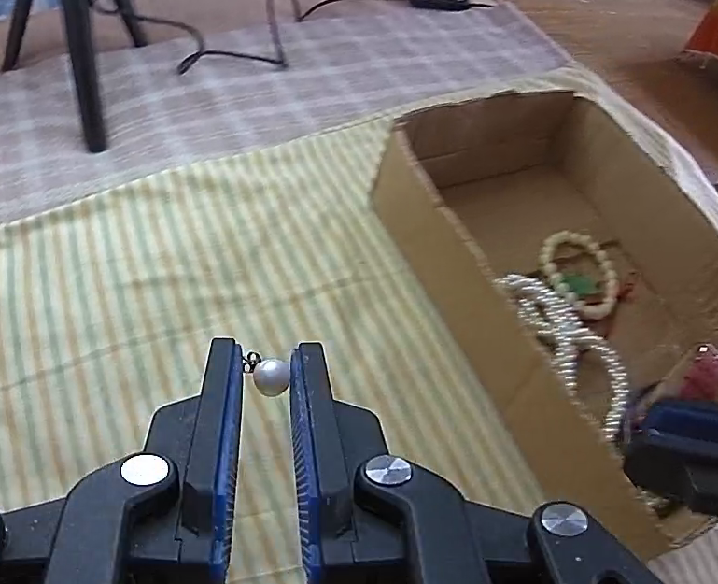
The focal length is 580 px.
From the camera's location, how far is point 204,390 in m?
0.10

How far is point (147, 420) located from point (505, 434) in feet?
0.55

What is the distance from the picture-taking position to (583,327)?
31.9 centimetres

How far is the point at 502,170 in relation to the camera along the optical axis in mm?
378

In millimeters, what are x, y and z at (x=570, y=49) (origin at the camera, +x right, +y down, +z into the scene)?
(569, -599, 1329)

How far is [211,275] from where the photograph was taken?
29.3 centimetres

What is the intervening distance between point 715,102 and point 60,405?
1.76 metres

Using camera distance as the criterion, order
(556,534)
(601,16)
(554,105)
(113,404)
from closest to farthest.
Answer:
(556,534) → (113,404) → (554,105) → (601,16)

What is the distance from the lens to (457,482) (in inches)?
9.94

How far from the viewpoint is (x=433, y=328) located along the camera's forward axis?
30.1cm

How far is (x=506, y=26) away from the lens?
54.8 centimetres

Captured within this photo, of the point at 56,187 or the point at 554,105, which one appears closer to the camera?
the point at 56,187

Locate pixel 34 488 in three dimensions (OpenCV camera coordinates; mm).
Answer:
(-132, 89, 207)

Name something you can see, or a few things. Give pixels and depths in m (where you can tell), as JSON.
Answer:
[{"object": "box", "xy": [457, 221]}, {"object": "single pearl earring", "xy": [270, 374], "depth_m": 0.122}]

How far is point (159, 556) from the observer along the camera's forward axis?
7.0 centimetres

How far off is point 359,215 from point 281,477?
164 mm

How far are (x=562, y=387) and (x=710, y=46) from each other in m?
1.68

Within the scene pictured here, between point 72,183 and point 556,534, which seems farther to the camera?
point 72,183
